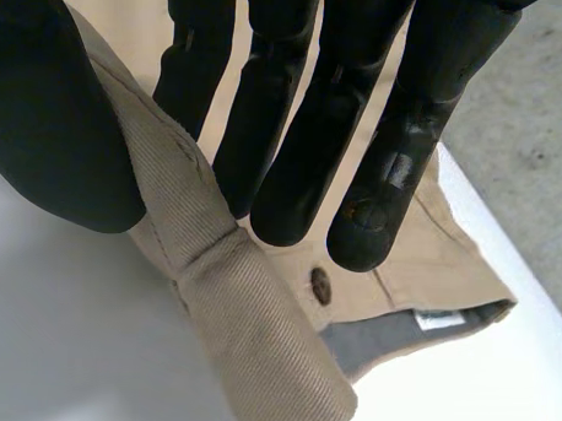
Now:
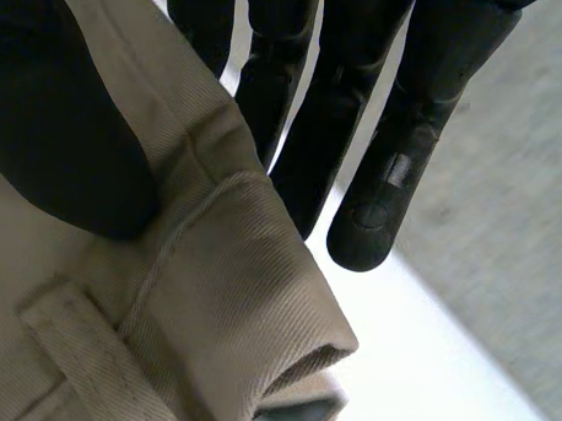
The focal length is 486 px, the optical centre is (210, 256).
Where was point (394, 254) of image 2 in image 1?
[477, 196]
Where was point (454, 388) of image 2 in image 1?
[520, 329]
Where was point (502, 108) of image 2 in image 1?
out of view
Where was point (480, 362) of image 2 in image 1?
[548, 311]
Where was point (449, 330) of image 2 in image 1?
[522, 276]
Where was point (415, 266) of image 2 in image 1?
[496, 211]
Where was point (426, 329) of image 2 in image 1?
[499, 271]
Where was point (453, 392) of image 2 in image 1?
[518, 332]
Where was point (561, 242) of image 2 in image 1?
out of view
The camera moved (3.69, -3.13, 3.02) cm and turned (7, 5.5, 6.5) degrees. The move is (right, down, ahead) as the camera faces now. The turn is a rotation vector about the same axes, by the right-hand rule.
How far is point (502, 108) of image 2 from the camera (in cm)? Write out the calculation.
Same point in image 1: out of view, so can't triangulate
Depth by eye ≈ 52.7 cm
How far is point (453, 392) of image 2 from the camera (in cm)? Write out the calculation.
Same point in image 1: (518, 332)
Lens distortion: small
With the camera's turn undone = (518, 332) rotated by (-7, -5.5, -6.5) degrees = (472, 356)
Parallax in y = 356 − 392 = -36 px
Pixels from centre = 356 − 256 = 100 px
Depth = (focal length × move down − pixels from centre × move ahead) ÷ parallax = (486 × (-3.13) − 100 × 3.02) ÷ (-36) = (-1521.18 − 302) ÷ (-36) = -1823.18 ÷ (-36) = 50.6 cm
